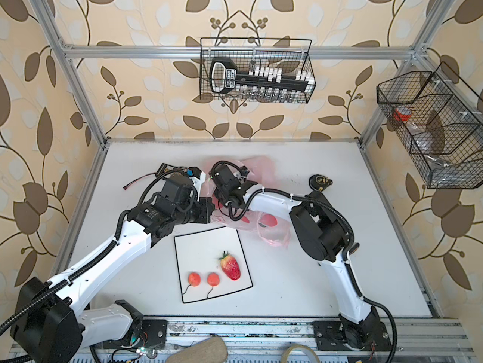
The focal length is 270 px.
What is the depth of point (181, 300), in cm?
79.9
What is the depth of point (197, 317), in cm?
79.0
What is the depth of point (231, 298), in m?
0.815
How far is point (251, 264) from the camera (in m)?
0.878
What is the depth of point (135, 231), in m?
0.531
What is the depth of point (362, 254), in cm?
88.7
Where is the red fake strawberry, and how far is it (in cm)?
(231, 267), 82.8 cm
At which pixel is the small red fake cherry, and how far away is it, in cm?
(213, 278), 81.5 cm
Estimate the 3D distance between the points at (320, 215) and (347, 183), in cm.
52.5
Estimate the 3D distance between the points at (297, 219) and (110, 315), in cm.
44.5
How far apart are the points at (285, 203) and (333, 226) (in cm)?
11.1
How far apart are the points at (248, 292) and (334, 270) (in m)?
0.306
